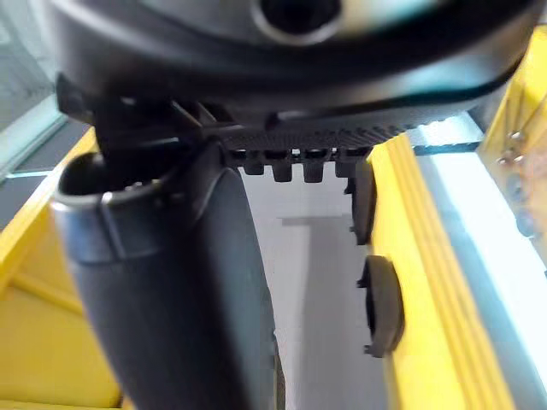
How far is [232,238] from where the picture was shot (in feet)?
0.199

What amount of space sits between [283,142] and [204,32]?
3.5cm

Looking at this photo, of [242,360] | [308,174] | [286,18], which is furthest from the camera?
[308,174]

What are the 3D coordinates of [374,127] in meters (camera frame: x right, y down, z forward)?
(0.024, -0.021, 0.064)

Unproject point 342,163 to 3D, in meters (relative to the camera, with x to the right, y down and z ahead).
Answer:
(0.028, -0.021, 0.113)

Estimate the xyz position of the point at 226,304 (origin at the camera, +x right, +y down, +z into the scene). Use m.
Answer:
(-0.011, 0.020, 0.056)

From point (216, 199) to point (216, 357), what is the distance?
0.033m

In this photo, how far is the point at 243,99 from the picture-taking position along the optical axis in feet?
0.167

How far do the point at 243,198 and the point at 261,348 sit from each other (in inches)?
1.72

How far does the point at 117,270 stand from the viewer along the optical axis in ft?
0.141

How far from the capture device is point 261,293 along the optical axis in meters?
0.089

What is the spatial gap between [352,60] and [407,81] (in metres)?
0.012

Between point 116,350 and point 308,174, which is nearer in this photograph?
point 116,350

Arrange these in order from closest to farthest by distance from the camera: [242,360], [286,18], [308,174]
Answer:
1. [286,18]
2. [242,360]
3. [308,174]

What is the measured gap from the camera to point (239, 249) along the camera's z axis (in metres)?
0.064

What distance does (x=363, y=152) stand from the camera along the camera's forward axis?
10.6 centimetres

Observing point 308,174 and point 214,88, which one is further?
point 308,174

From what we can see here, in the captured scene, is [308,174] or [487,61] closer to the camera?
[487,61]

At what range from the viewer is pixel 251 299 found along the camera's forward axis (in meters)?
0.071

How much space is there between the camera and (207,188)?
53mm

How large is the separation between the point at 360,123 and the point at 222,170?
34 mm

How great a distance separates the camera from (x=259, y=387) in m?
0.071
